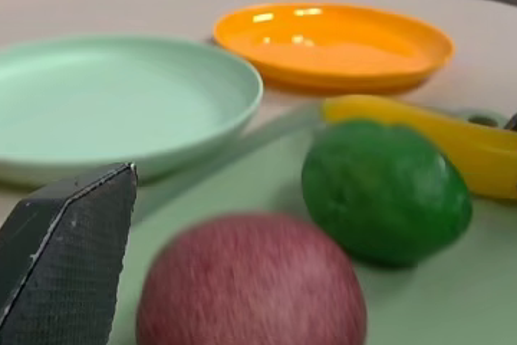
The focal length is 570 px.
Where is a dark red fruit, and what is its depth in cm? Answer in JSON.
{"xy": [253, 309], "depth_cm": 13.7}
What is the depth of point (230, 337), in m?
0.134
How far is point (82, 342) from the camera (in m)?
0.076
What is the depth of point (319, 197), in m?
0.224
